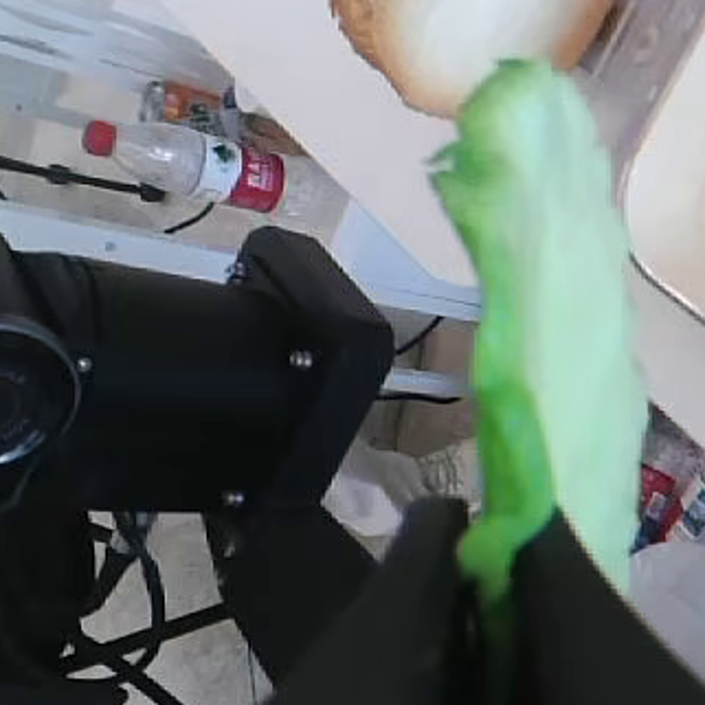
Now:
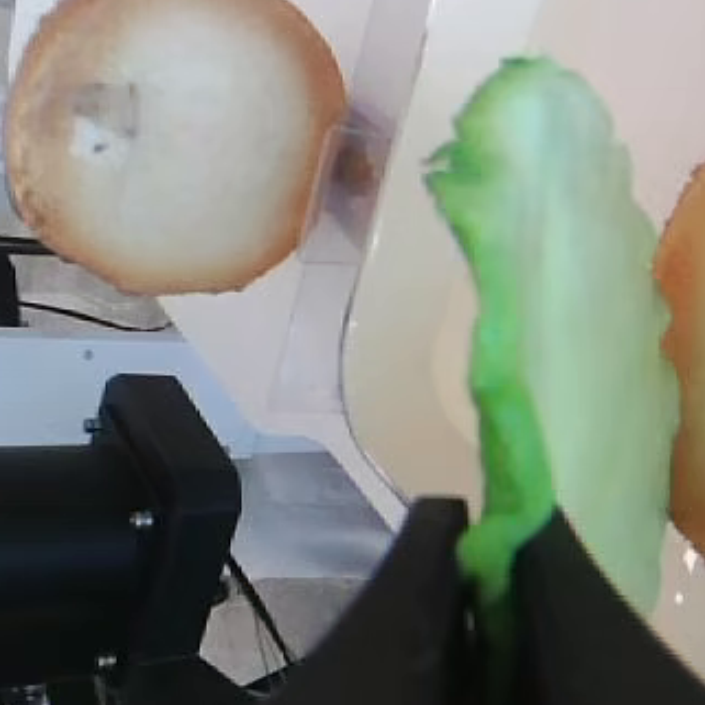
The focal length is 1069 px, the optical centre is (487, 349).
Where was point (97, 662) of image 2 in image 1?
[225, 499]
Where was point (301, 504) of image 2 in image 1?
hidden
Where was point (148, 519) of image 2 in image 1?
[307, 359]
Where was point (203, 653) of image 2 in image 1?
[327, 501]
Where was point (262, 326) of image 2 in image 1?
hidden
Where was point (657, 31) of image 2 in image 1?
out of view
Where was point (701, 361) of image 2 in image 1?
out of view
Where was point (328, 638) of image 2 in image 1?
on the gripper
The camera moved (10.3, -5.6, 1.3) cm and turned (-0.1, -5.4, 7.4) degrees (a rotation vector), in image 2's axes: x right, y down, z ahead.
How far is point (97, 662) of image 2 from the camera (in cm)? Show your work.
In image 1: (225, 499)
Lens distortion: small
Corrected for the turn = (225, 499) rotated by (0.1, 5.4, -7.4) degrees = (350, 520)
Disparity in x = 350 - 97 = 253 px
Pixels from centre = 350 - 487 = -137 px
Depth = (focal length * move right - pixels from centre * move ahead) / disparity = (1069 * 10.3 - (-137) * 1.3) / 253 = (11010.7 - (-178.1)) / 253 = 11188.8 / 253 = 44.2 cm
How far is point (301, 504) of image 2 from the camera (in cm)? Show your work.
In image 1: hidden, so can't triangulate
Depth by eye ≈ 127.2 cm
